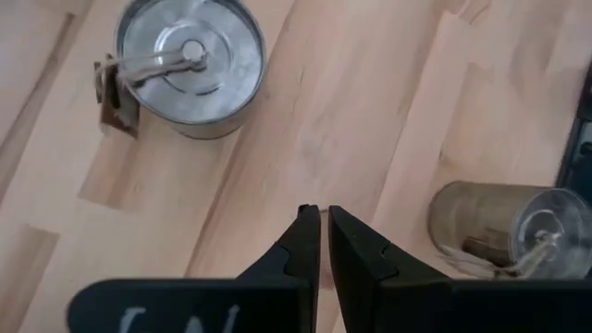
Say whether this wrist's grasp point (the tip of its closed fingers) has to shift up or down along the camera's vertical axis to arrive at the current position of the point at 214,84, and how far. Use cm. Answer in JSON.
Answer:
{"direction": "up", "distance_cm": 6.5}

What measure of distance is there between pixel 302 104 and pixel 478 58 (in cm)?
19.5

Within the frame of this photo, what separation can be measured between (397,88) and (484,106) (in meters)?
0.103

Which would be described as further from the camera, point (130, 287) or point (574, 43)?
point (574, 43)

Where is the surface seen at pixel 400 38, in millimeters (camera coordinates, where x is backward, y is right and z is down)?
(-283, 97, -125)

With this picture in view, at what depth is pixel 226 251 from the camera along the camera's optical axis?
249 mm

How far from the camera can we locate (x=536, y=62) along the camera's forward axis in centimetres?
32.4

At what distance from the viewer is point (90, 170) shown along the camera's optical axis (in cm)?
22.3

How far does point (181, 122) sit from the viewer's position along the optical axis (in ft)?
0.503

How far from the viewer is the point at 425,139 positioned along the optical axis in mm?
292

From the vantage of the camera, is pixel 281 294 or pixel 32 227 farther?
pixel 32 227

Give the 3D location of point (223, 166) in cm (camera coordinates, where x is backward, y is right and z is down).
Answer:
(-24.7, -6.2, -0.2)

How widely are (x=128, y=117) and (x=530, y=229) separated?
280 millimetres

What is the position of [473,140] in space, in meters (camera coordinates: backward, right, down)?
(-0.306, 0.180, -0.030)

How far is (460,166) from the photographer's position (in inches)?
11.91

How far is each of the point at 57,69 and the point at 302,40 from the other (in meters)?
0.190

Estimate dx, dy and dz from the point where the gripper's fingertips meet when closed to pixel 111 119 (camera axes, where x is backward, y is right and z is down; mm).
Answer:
(-44, -107, -45)

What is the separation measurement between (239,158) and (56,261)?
6.04 inches

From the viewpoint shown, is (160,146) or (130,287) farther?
(160,146)

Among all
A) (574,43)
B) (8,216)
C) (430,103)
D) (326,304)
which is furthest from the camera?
(574,43)

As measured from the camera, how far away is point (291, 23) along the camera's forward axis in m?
0.258

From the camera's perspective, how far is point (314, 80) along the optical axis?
0.264 meters

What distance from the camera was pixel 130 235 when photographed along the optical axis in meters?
0.231

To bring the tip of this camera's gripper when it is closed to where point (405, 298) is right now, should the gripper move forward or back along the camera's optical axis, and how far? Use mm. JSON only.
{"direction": "back", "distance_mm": 61}

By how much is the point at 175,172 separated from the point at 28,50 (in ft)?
0.434

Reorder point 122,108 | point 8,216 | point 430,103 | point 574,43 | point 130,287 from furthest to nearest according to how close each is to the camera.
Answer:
point 574,43, point 430,103, point 8,216, point 122,108, point 130,287

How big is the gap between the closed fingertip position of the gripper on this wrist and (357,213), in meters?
0.174
